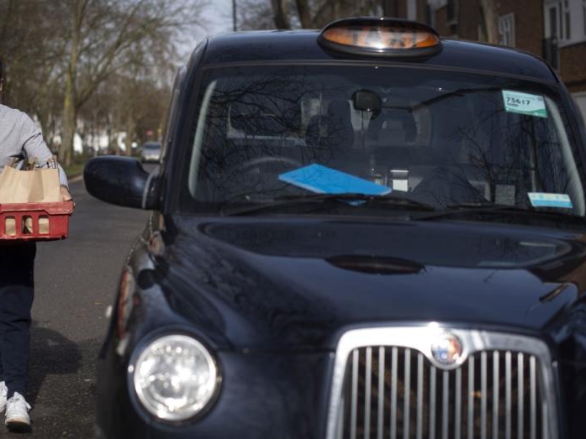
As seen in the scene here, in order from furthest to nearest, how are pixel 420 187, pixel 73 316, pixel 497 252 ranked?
pixel 73 316
pixel 420 187
pixel 497 252

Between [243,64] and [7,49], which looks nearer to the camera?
[243,64]

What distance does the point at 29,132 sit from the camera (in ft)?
19.0

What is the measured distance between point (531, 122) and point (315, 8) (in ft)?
181

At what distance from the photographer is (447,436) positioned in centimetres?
290

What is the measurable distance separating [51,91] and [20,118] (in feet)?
234

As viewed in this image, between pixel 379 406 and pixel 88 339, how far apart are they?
5716mm

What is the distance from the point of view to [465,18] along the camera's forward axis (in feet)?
85.2

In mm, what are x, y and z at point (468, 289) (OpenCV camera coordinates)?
(459, 182, 3141)

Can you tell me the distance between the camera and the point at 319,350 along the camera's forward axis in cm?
294

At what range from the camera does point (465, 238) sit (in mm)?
3593

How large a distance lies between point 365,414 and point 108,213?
22.5m

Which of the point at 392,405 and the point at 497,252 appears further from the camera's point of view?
the point at 497,252

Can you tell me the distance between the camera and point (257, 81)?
4.44 m

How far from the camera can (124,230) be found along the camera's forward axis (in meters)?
20.2

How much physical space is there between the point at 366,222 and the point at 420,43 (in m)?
1.14

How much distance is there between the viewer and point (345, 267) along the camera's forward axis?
3.26 m

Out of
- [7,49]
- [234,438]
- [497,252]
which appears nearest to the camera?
[234,438]

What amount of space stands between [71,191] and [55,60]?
26.4 meters

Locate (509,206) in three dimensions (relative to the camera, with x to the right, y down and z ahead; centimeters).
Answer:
(73, -4, 405)

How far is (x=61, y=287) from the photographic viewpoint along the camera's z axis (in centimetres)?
1158

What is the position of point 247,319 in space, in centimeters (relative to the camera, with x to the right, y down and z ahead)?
(-12, 25, 303)
